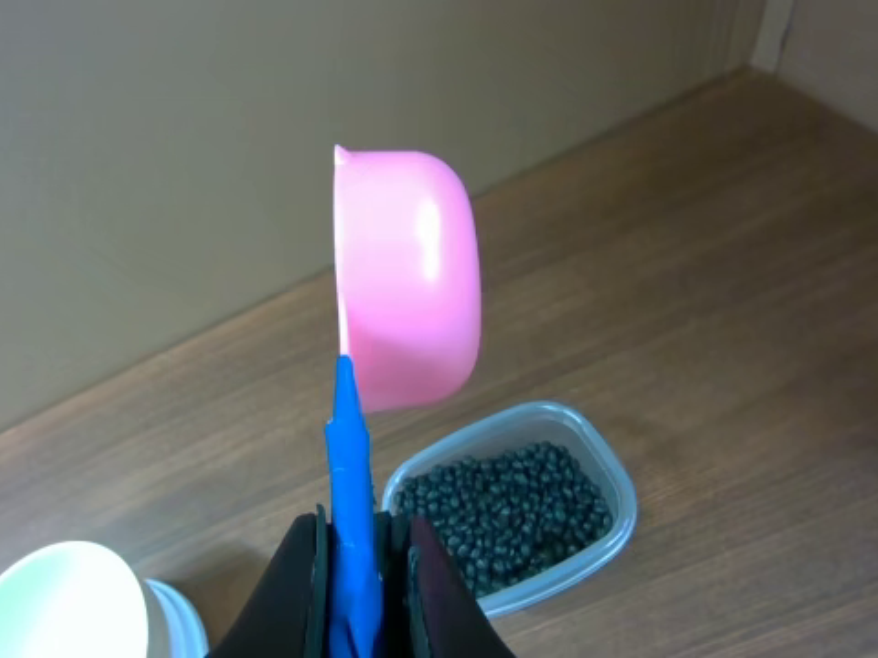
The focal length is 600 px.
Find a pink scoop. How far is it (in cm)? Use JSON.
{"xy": [403, 222], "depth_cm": 13.3}
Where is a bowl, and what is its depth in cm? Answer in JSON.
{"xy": [538, 421], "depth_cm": 43.1}
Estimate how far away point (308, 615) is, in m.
0.06
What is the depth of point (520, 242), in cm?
61.5
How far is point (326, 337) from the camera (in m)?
0.62
